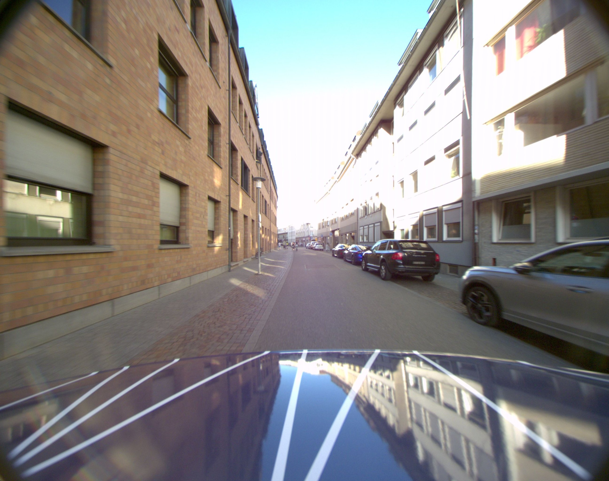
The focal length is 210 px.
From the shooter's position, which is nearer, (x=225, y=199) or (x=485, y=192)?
(x=485, y=192)

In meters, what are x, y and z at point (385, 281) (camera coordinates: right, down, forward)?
(3.14, 1.50, 8.39)

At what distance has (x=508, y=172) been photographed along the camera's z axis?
22.2 ft

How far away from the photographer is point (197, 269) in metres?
8.01

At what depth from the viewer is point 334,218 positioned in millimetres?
40576

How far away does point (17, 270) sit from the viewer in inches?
117

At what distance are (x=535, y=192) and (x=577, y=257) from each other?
444 cm

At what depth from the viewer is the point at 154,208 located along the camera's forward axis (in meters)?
5.65

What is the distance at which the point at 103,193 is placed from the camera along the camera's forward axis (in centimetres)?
427

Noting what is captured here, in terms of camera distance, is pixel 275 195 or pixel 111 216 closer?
pixel 111 216

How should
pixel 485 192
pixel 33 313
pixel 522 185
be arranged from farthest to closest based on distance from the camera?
pixel 485 192 > pixel 522 185 > pixel 33 313

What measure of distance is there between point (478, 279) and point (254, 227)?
17.2m

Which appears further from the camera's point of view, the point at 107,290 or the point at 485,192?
the point at 485,192

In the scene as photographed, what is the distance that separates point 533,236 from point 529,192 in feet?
4.38

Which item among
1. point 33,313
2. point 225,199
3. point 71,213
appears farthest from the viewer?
point 225,199

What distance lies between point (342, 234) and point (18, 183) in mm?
33173

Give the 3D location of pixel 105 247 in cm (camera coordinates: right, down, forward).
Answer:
(-402, 9, 430)

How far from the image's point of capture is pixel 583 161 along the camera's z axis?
201 inches

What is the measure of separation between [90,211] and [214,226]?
599 centimetres

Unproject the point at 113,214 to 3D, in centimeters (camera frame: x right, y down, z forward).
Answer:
(-402, -59, 447)

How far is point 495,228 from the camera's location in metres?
7.40

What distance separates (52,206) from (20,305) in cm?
183

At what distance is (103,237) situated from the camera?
4292 millimetres
